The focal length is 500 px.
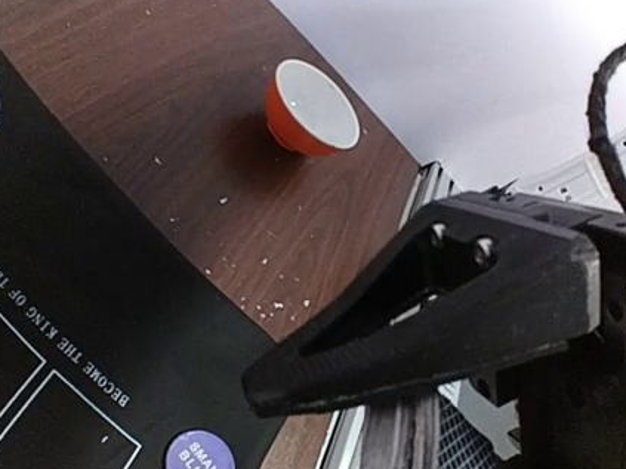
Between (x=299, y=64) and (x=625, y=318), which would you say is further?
(x=299, y=64)

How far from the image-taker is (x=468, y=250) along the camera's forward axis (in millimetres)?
118

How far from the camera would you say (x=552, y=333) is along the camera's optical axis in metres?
0.092

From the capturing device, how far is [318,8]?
2.348 feet

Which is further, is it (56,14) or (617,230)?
(56,14)

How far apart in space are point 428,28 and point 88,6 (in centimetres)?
47.2

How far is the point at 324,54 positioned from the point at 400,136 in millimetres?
181

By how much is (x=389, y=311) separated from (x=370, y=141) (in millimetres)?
574

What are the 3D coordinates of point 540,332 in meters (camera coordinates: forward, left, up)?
(0.092, -0.046, -0.020)

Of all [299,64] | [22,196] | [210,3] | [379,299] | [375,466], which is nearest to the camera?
[375,466]

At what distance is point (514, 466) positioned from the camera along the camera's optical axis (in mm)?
143

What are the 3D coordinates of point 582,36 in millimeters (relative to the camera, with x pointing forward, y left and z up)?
(603, -376, 292)

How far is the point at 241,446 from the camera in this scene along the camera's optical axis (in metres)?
0.318

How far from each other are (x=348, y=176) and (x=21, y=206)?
385 mm

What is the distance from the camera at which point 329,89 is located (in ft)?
1.821

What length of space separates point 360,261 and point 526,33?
421 mm

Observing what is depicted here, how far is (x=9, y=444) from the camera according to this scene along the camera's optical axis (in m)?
0.225

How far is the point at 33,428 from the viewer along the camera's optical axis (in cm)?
23.9

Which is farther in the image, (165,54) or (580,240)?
(165,54)

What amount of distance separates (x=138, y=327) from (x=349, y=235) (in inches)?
10.94

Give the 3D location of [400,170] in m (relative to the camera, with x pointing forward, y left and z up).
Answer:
(0.696, -0.123, 0.091)

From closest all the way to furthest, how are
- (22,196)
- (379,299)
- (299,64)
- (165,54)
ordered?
(379,299) → (22,196) → (165,54) → (299,64)

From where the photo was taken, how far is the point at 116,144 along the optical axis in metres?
0.379
